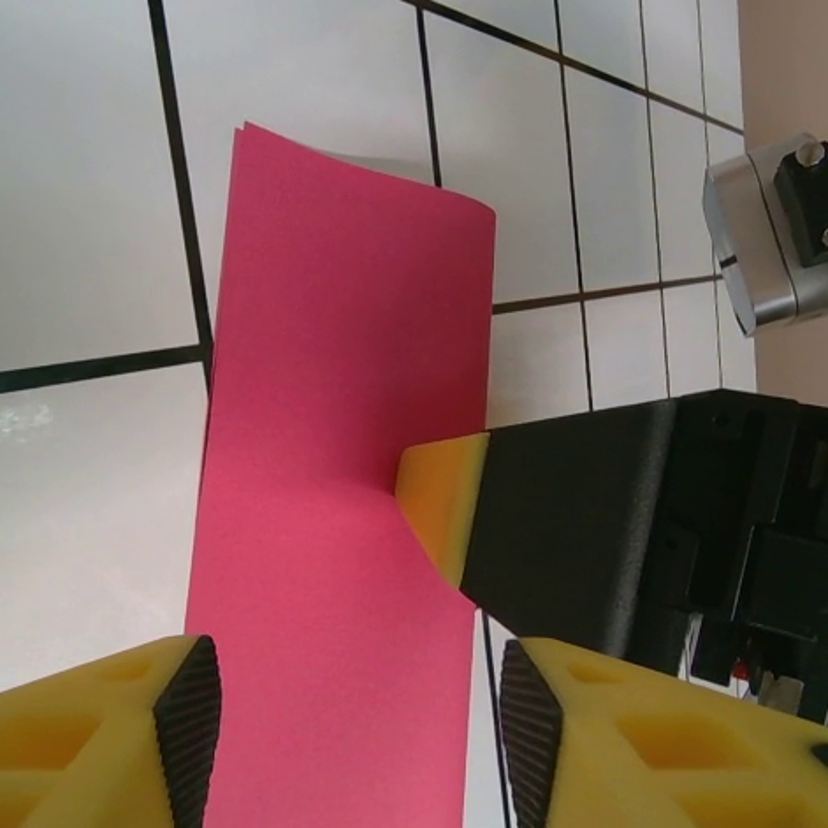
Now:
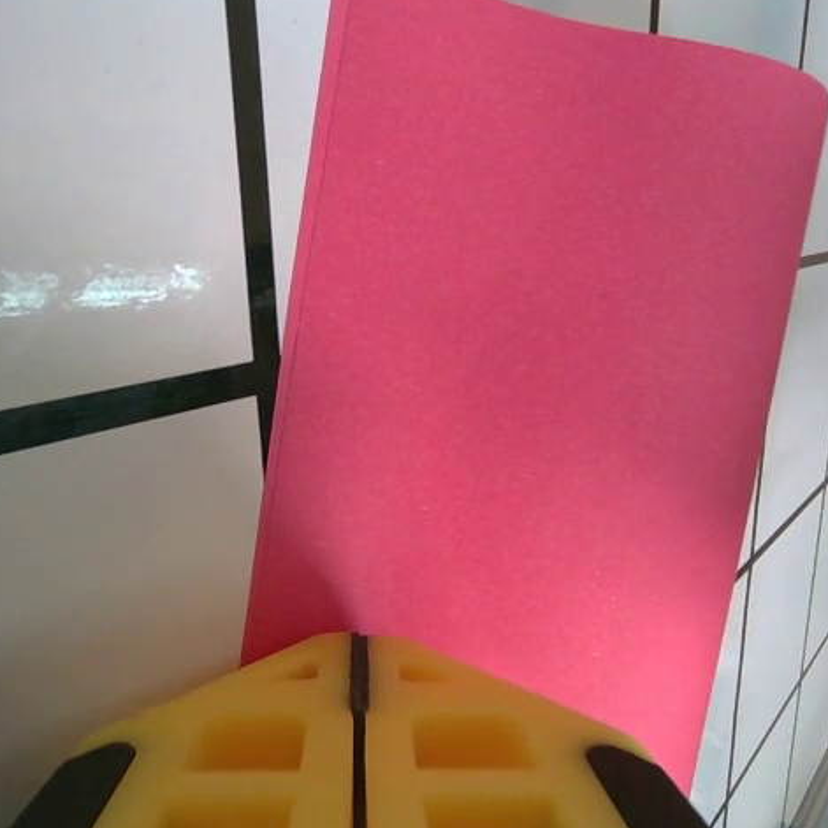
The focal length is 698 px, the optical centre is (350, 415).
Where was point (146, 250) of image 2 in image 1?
[145, 289]
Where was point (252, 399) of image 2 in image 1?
[200, 363]
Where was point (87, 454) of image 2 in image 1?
[122, 383]
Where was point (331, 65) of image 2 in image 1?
[229, 199]
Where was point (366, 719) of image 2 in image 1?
on the gripper
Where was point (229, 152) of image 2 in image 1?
[181, 243]
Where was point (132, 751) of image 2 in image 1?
on the gripper
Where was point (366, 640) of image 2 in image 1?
on the gripper
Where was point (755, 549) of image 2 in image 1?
hidden
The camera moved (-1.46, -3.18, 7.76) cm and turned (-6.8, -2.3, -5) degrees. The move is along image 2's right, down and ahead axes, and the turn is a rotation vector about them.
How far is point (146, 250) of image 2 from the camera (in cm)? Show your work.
Match in image 1: (145, 289)
Lens distortion: small
Corrected for the turn = (145, 289) rotated by (6.8, 2.3, 5) degrees = (185, 186)
Shift in y = 186 - 250 = -64 px
Pixels from centre = 186 - 415 = -229 px
Depth = (focal length * move down - pixels from centre * move ahead) / shift = (698 * (-3.18) - (-229) * 7.76) / (-64) = (-2219.64 - (-1777.04)) / (-64) = -442.6 / (-64) = 6.9 cm
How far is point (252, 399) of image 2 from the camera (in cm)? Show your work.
Match in image 1: (200, 363)
Lens distortion: small
Corrected for the turn = (200, 363) rotated by (6.8, 2.3, 5) degrees = (236, 267)
Shift in y = 267 - 399 = -132 px
Pixels from centre = 267 - 415 = -148 px
Depth = (focal length * move down - pixels from centre * move ahead) / shift = (698 * (-3.18) - (-148) * 7.76) / (-132) = (-2219.64 - (-1148.48)) / (-132) = -1071.16 / (-132) = 8.1 cm
